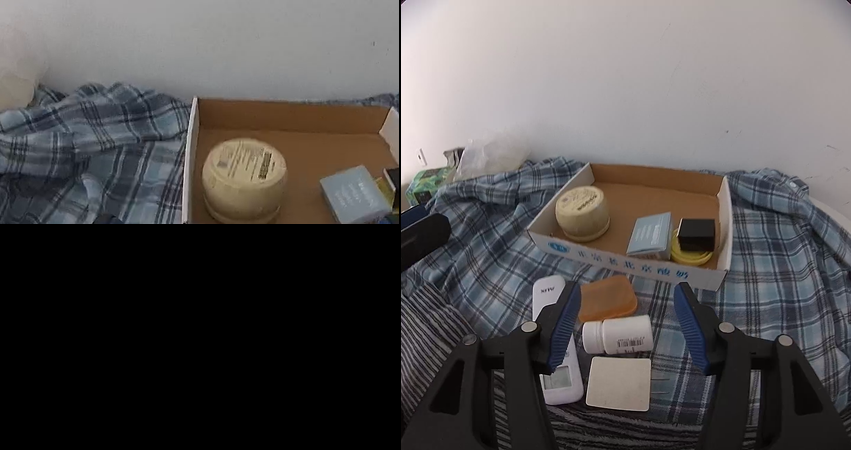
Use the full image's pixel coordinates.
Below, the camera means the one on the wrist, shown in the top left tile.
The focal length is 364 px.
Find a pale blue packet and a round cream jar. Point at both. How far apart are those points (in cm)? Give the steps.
Pale blue packet: at (351, 199), depth ≈ 30.5 cm
Round cream jar: at (244, 181), depth ≈ 27.7 cm
Gap in the image plane ≈ 9.6 cm
Depth gap = 30.5 - 27.7 = 2.8 cm
Straight-line distance = √(gap in the image plane² + depth gap²) = √(9.6² + 2.8²) = 10.0 cm
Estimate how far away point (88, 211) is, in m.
0.293
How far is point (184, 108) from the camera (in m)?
0.417
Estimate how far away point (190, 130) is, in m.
0.340
